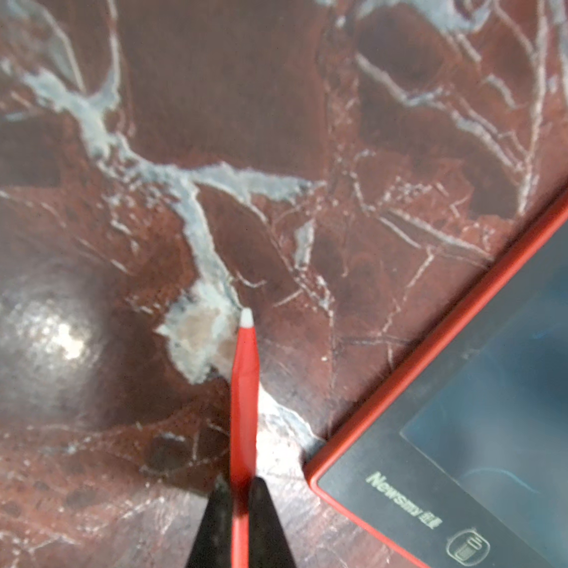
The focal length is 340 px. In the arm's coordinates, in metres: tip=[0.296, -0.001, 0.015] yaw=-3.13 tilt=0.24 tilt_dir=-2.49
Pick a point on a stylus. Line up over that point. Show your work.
Stylus: at (243, 398)
Going straight down, the gripper lands at: (238, 491)
Offset right in the image ≈ 0.000 m
Offset up in the image ≈ 0.030 m
Image right, in the arm's axes = (cos(yaw), sin(yaw)) = (cos(-3.13), sin(-3.13)) = (-1.000, -0.012)
Image up, in the arm's axes = (-sin(yaw), cos(yaw)) = (0.012, -1.000)
Move = offset right * image right + offset up * image up = 0.000 * (-1.000, -0.012) + 0.030 * (0.012, -1.000) = (0.000, -0.030) m
Goal = tip + move = (0.296, -0.001) + (0.000, -0.030) = (0.296, -0.031) m
Distance to move = sqrt(0.000^2 + (-0.030)^2) = 0.030 m
Lined up already (within 0.02 m)? 0.030 >= 0.02, so no
